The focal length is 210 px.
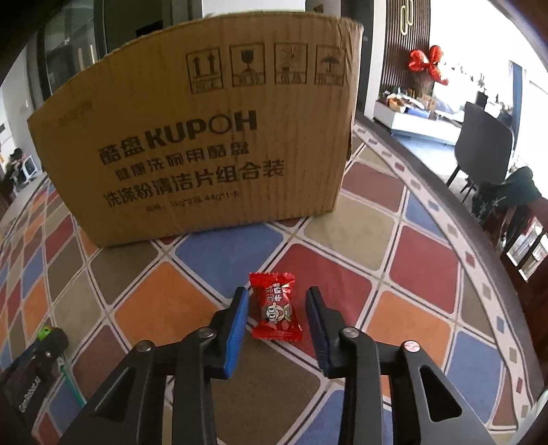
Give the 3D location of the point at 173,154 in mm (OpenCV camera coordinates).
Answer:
(-62, -48, 109)

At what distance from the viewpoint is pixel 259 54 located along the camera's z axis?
0.075 m

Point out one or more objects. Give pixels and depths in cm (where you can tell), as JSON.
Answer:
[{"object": "lollipop", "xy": [46, 334]}, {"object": "red wrapped candy", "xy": [276, 310], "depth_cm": 11.5}, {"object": "box", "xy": [206, 144], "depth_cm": 10.9}]

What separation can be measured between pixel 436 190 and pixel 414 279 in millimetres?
153

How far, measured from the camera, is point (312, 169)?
0.447 feet

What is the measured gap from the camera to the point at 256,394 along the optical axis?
9.4 cm

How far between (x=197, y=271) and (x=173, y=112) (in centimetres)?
11.0

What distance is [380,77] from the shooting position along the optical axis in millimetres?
1657

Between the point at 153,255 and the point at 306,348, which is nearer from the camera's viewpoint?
the point at 306,348

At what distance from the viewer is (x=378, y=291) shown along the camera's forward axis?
0.437ft

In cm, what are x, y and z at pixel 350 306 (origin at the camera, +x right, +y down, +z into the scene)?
(4.9, 4.7, 12.8)

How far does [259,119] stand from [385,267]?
135mm

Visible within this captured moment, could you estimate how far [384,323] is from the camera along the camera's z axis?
118mm

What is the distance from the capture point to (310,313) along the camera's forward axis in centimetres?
10.3

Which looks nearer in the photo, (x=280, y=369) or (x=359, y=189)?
(x=280, y=369)

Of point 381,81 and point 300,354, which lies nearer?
point 300,354

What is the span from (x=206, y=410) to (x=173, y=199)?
0.130 m

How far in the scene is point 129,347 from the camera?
106 mm
